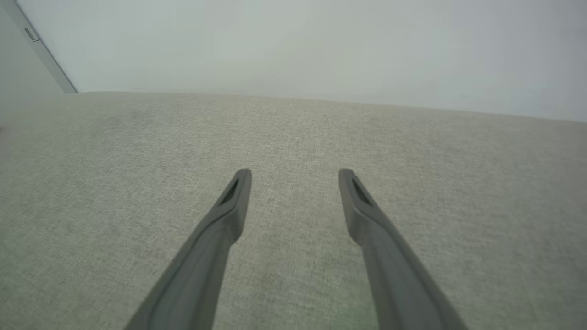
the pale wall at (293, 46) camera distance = 42.8 cm
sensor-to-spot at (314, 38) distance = 40.9 cm
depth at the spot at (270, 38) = 42.9 cm
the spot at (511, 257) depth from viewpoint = 12.4 cm
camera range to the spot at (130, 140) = 24.6 cm
